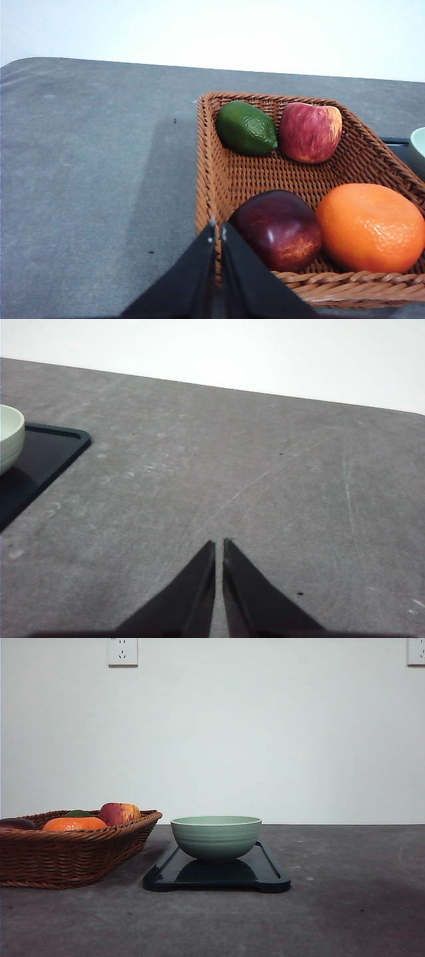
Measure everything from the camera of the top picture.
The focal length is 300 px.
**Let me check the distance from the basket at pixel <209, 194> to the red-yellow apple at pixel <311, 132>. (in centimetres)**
16 centimeters.

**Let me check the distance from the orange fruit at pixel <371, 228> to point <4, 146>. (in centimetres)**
40 centimeters.

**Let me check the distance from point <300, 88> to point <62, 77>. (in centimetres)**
47 centimeters.

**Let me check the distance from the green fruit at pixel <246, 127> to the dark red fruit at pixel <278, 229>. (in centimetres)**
17 centimeters.

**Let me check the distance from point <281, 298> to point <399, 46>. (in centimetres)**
80 centimeters.

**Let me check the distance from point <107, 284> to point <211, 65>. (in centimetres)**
58 centimeters.

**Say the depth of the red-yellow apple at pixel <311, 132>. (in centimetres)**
33 centimeters.

